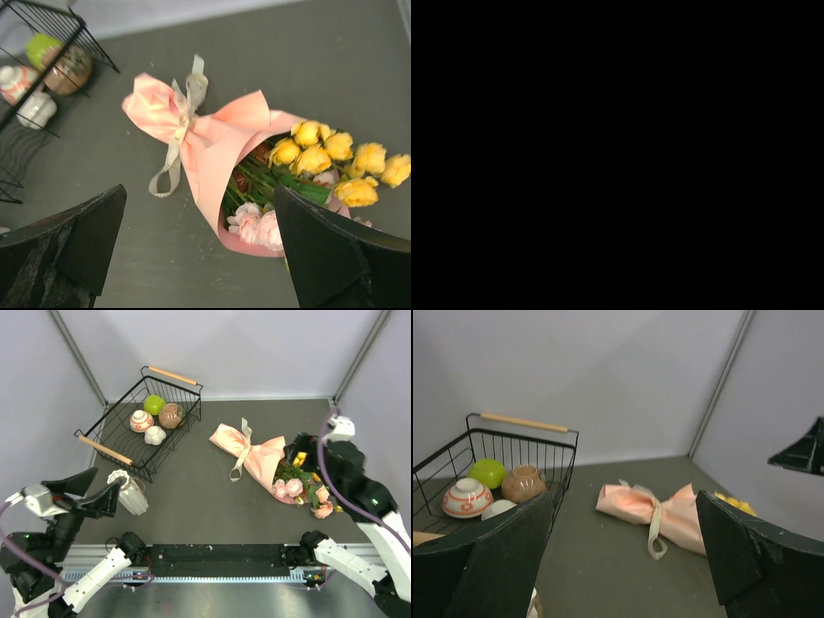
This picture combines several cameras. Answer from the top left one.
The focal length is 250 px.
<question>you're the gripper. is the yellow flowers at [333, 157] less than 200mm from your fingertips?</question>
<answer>No.</answer>
